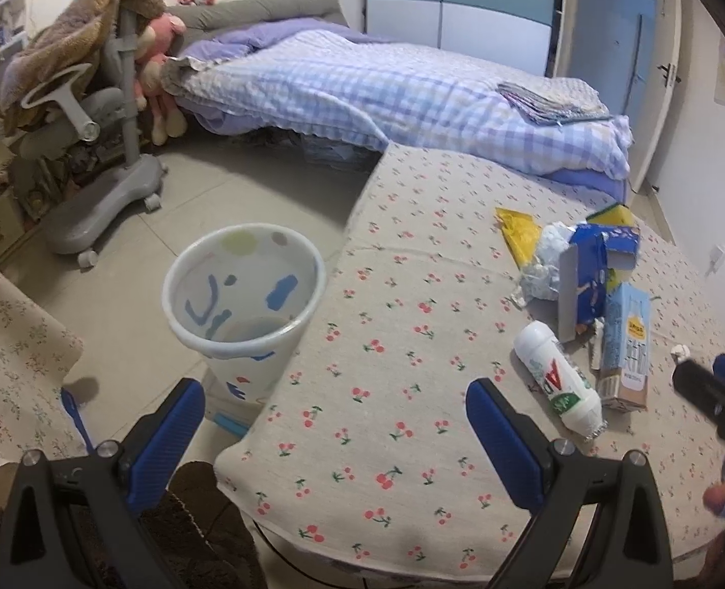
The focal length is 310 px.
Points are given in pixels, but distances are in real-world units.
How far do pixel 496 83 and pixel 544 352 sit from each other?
0.63m

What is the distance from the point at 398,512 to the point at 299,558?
1.144 ft

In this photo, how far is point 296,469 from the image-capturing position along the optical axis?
0.625 ft

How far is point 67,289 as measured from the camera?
64.7 cm

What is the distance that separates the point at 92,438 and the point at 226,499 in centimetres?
34.9

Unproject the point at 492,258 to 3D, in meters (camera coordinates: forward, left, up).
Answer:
(0.337, -0.150, 0.041)

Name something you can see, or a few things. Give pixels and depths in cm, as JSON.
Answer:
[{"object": "white wastebasket", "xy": [246, 299], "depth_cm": 44.8}, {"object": "bottle", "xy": [559, 381], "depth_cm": 20.6}]

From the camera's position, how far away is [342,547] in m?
0.16

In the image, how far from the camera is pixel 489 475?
0.19 m

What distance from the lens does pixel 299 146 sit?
3.862 ft

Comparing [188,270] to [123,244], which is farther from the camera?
[123,244]

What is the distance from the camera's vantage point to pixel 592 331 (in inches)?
10.81

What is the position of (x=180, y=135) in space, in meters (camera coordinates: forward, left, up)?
(1.230, 0.891, 0.805)

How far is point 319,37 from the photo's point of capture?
107.2 centimetres

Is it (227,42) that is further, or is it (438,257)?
(227,42)

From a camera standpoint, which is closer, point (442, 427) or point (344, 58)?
point (442, 427)

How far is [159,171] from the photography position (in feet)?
3.12

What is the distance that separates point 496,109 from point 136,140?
124.2cm
